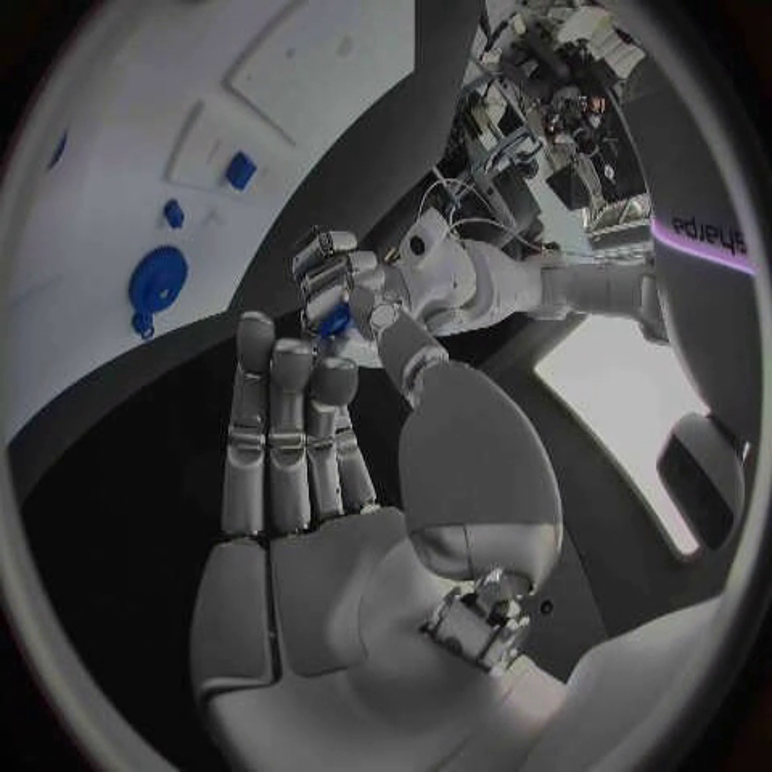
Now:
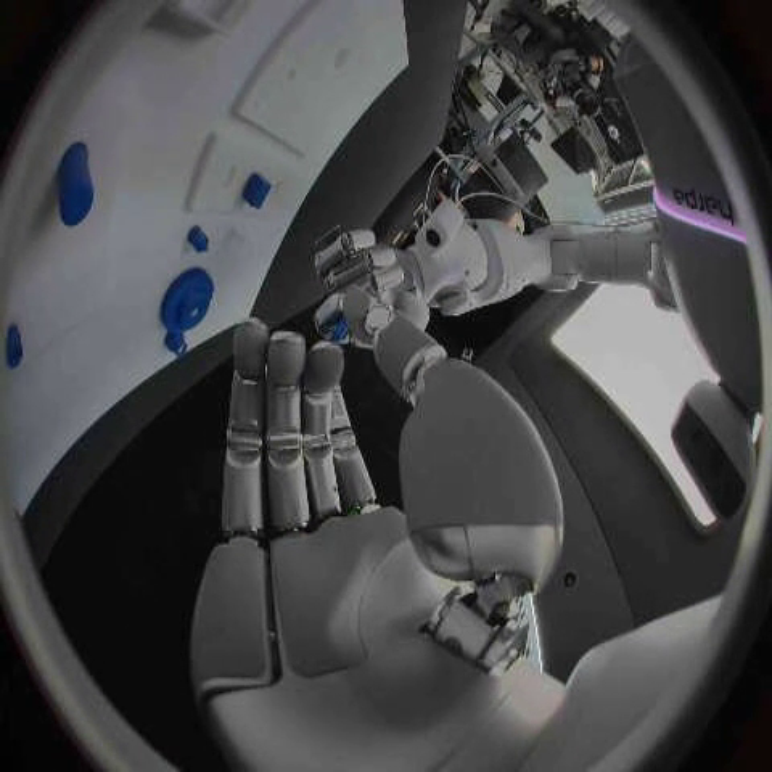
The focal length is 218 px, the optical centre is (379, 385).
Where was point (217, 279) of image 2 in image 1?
[192, 261]
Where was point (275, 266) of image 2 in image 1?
[258, 260]
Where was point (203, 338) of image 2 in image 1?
[173, 325]
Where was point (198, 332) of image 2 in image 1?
[167, 316]
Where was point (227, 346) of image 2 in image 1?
[200, 337]
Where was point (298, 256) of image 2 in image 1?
[283, 254]
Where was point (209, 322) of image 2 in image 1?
[180, 308]
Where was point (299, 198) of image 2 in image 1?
[288, 191]
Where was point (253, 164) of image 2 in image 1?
[240, 143]
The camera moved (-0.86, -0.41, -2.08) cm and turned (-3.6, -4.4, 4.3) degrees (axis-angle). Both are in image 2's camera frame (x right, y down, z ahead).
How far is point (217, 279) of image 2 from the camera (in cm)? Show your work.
Same point in image 1: (192, 261)
Lens distortion: too large to triangulate
Depth: about 19.7 cm
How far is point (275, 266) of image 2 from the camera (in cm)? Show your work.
Same point in image 1: (258, 260)
Lens distortion: too large to triangulate
Depth: about 31.3 cm
